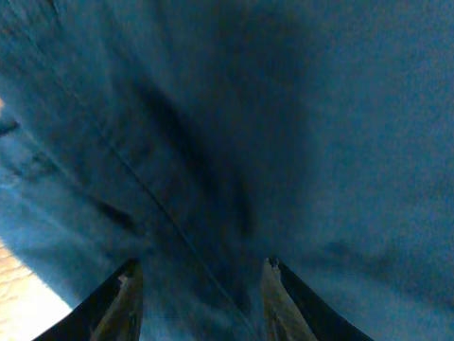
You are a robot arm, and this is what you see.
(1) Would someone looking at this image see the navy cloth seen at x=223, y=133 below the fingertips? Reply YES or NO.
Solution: NO
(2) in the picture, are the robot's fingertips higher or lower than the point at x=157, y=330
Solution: higher
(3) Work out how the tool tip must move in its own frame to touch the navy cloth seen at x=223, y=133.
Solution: right by 0.8cm, up by 3.7cm, forward by 3.3cm
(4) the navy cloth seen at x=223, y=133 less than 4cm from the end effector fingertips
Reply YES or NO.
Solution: NO
